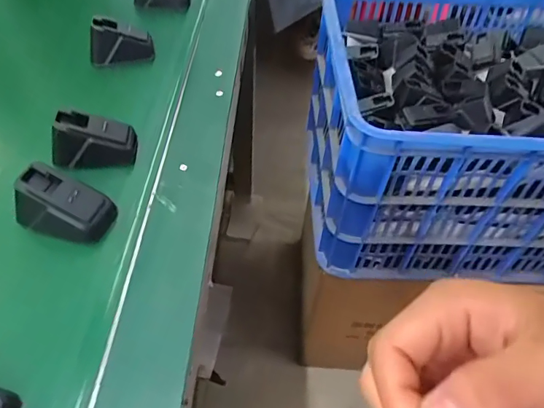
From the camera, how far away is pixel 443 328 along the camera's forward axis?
0.613ft

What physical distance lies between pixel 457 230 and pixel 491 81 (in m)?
0.217

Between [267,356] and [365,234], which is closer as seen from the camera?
[365,234]

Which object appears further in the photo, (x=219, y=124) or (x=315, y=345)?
(x=315, y=345)

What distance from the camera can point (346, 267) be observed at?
0.696 metres

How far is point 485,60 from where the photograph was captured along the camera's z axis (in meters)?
0.681

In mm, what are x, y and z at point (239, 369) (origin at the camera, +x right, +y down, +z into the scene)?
(-72, 368, 980)

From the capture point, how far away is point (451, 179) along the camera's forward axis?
55.0 cm

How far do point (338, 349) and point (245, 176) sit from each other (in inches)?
19.62

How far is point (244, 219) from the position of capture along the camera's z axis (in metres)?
1.207

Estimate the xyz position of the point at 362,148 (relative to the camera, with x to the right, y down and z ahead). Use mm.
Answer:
(103, -64, 505)

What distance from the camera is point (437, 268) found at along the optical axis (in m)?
0.700

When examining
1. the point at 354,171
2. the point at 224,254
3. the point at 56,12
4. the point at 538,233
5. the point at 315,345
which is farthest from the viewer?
the point at 224,254

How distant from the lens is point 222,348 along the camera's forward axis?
0.997 meters

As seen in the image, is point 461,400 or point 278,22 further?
point 278,22

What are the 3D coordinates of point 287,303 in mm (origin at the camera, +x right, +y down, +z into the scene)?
(43, 276, 1222)

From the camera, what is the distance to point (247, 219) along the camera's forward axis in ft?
3.964

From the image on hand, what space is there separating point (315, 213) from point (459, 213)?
0.856 feet

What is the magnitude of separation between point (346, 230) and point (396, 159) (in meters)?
0.155

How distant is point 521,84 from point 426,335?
1.805ft

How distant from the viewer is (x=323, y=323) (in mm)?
886

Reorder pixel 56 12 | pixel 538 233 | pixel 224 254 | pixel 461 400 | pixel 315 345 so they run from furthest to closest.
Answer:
1. pixel 224 254
2. pixel 315 345
3. pixel 56 12
4. pixel 538 233
5. pixel 461 400
